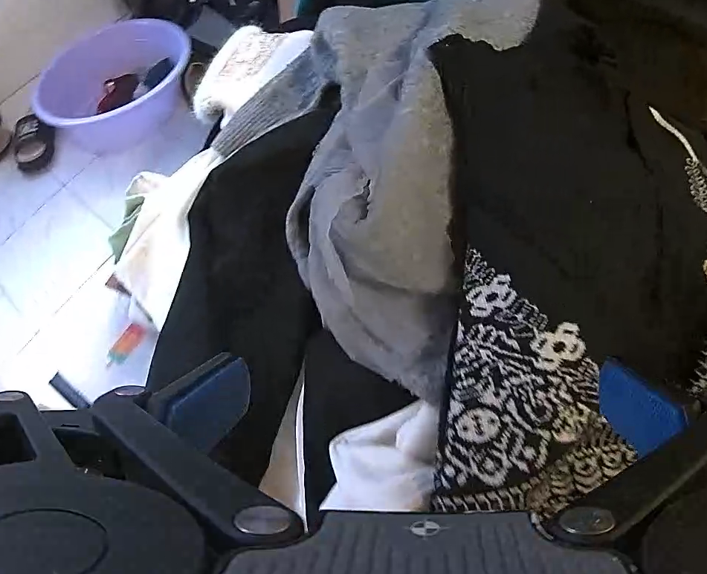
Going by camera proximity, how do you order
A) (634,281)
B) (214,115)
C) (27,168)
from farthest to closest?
(27,168) > (214,115) > (634,281)

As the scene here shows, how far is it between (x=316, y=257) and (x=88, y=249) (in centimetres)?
101.9

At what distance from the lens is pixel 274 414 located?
39.0 cm

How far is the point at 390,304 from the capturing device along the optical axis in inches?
12.15

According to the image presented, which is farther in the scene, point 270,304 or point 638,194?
point 270,304

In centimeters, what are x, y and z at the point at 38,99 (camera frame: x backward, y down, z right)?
(-120.7, -45.0, -83.0)

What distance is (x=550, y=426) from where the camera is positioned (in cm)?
25.0

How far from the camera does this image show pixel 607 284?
0.27 meters

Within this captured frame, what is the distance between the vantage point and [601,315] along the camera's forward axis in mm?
264

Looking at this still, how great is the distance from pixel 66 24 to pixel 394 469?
5.794 feet

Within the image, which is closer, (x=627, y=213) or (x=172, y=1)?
(x=627, y=213)

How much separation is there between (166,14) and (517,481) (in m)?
1.54

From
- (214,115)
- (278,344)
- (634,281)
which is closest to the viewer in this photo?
(634,281)

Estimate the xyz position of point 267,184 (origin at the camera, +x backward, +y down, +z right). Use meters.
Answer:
(-0.381, -0.071, -0.061)

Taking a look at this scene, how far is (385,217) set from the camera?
29.4 cm

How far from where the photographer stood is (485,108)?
305 mm

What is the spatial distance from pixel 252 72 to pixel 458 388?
0.40 meters

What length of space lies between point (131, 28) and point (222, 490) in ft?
5.27

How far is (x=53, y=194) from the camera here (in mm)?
1244

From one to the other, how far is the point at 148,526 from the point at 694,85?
1.03m

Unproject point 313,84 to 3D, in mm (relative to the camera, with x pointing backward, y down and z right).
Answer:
(-415, -158, -34)

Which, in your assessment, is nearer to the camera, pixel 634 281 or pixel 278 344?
pixel 634 281

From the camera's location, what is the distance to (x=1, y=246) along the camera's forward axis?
1.17 m
